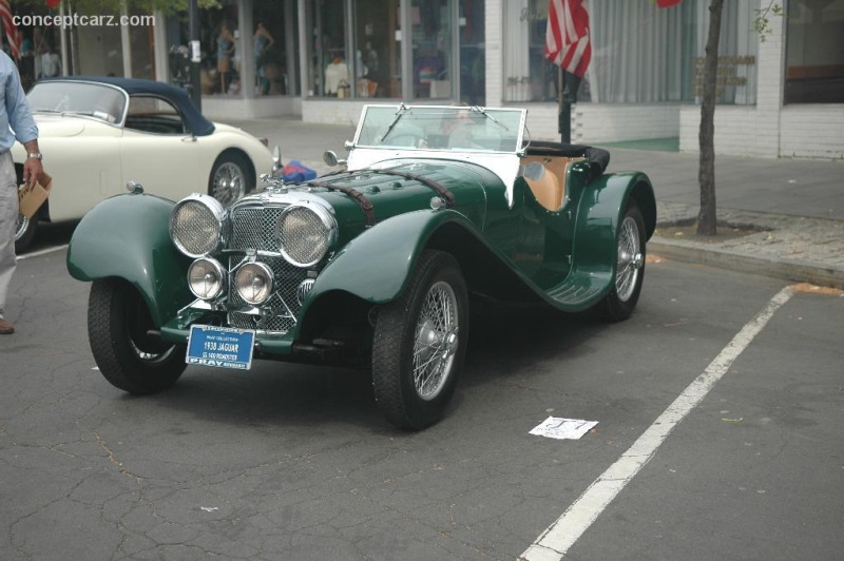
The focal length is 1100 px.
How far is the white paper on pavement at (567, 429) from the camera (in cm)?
523.4
